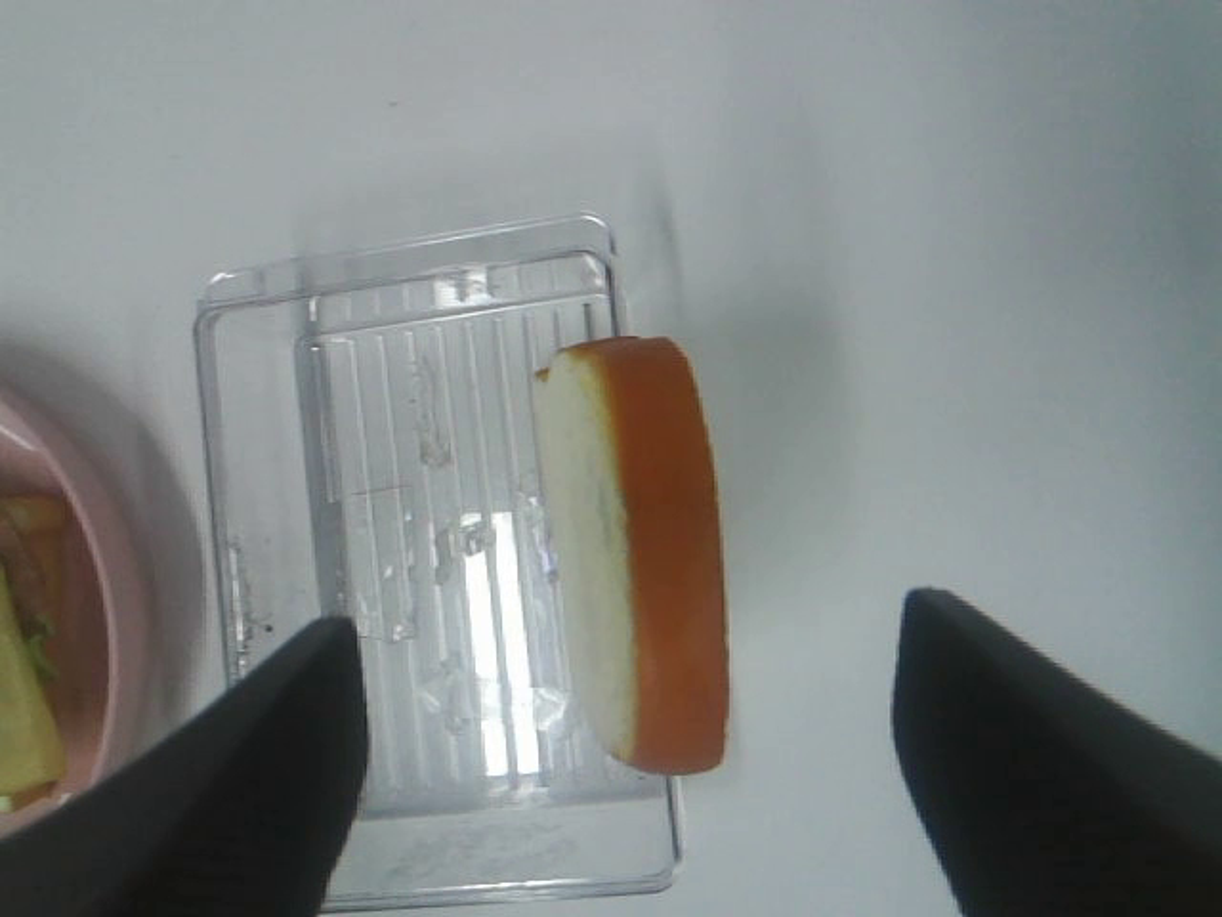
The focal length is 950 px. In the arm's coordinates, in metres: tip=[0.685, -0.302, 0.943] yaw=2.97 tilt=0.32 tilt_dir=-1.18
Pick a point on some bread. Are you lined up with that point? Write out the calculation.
Bread: at (631, 488)
Going straight down, the gripper lands at: (664, 552)
Gap right in the picture ≈ -0.006 m
Gap up in the picture ≈ 0.012 m
Picture right, in the arm's axes = (cos(yaw), sin(yaw)) = (cos(2.97), sin(2.97)) = (-0.985, 0.171)
Picture up, in the arm's axes = (-sin(yaw), cos(yaw)) = (-0.171, -0.985)
Move = gap right · picture right + gap up · picture up = -0.006 · (-0.985, 0.171) + 0.012 · (-0.171, -0.985) = (0.004, -0.013) m
Target = tip + move = (0.685, -0.302) + (0.004, -0.013) = (0.689, -0.315) m
Distance to move = √(0.004² + (-0.013)²) = 0.014 m
Lined up (within 0.02 m)? 0.014 < 0.02, so yes
